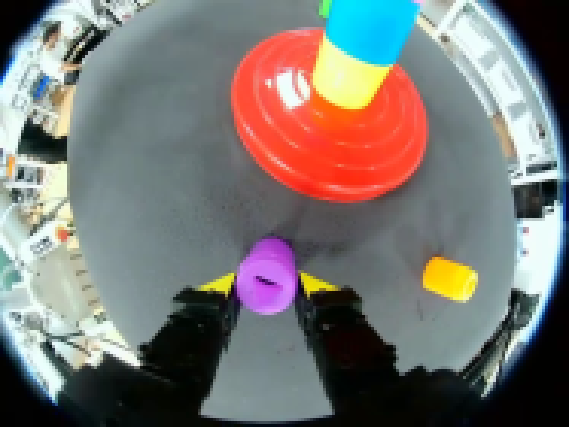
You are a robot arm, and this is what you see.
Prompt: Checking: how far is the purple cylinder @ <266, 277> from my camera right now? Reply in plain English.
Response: Measured from the camera, the purple cylinder @ <266, 277> is 8 cm away.

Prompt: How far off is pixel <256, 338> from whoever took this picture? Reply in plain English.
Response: The depth of pixel <256, 338> is 13 cm.

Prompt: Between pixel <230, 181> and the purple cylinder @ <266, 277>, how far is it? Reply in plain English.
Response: Between the purple cylinder @ <266, 277> and pixel <230, 181>, the distance is 8 cm.

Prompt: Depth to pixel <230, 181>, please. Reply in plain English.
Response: Looking through the camera, pixel <230, 181> is about 14 cm away.

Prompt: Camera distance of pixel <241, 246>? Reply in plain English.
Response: Looking through the camera, pixel <241, 246> is about 13 cm away.

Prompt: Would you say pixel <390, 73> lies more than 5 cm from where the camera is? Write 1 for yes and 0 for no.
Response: 1

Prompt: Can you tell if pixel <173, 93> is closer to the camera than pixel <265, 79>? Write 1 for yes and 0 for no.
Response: 0

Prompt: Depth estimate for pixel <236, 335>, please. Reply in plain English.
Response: The camera is separated from pixel <236, 335> by 13 cm.

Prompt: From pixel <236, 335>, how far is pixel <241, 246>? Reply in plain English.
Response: The distance from pixel <236, 335> to pixel <241, 246> is 8 cm.

